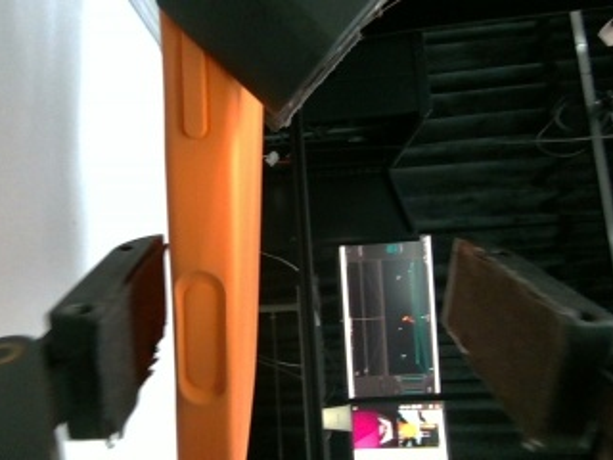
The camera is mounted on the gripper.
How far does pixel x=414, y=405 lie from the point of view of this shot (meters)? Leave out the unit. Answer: 1.29
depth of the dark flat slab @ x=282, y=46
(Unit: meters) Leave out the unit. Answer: 0.05
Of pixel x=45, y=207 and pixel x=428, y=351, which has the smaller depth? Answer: pixel x=45, y=207
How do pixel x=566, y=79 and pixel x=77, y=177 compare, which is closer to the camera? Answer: pixel x=77, y=177
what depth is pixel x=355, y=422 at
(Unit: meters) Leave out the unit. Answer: 1.29
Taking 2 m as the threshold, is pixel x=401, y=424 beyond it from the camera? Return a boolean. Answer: false
